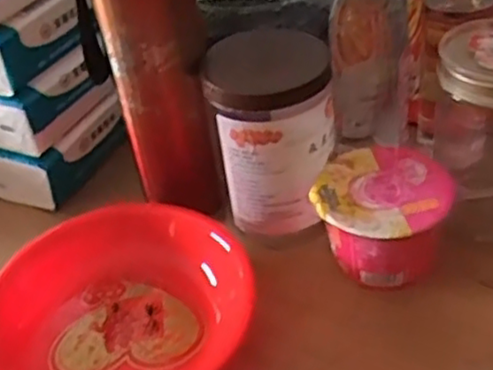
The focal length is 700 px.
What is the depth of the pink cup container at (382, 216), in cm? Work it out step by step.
Endpoints: (308, 194), (456, 194)
Actual span ~ 11.1 cm
Apparent span = 456 - 308 = 148 px
Depth = focal length * actual span / apparent span = 700 * 11.1 / 148 = 52.5 cm
